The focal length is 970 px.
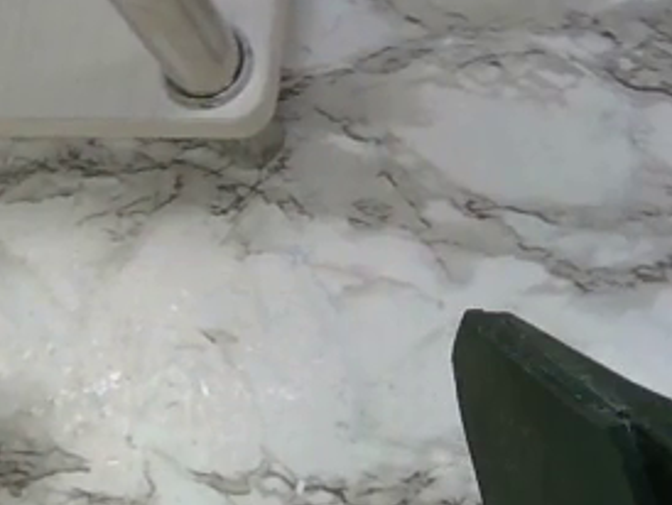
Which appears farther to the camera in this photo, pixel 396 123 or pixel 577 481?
pixel 396 123

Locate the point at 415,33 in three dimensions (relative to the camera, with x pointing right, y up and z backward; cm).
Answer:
(3.0, 8.4, -37.1)

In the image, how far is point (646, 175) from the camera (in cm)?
34.3

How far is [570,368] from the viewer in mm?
119

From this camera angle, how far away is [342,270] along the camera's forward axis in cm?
35.2

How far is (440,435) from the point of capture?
1.089 ft

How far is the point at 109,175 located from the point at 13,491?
0.414 feet

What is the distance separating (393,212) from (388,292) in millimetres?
30

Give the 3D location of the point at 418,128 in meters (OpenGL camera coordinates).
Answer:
(0.029, 0.046, -0.361)

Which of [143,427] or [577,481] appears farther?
[143,427]

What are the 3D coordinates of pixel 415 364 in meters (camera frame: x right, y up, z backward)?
(0.026, -0.038, -0.339)

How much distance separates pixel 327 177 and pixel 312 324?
0.055 metres

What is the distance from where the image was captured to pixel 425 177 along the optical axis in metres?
0.356

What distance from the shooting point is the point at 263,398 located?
345 millimetres

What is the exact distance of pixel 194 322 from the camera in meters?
0.356

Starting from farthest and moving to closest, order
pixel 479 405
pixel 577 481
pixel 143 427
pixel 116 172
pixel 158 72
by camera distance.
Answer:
pixel 116 172, pixel 143 427, pixel 158 72, pixel 479 405, pixel 577 481

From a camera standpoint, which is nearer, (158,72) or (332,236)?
(158,72)

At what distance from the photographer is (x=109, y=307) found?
363 mm

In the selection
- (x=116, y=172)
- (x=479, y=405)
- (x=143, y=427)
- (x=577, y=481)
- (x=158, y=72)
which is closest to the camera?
(x=577, y=481)

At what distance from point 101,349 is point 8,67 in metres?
0.110

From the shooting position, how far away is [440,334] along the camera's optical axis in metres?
0.341

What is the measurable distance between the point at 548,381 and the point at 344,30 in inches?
11.05

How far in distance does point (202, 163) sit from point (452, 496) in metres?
0.152
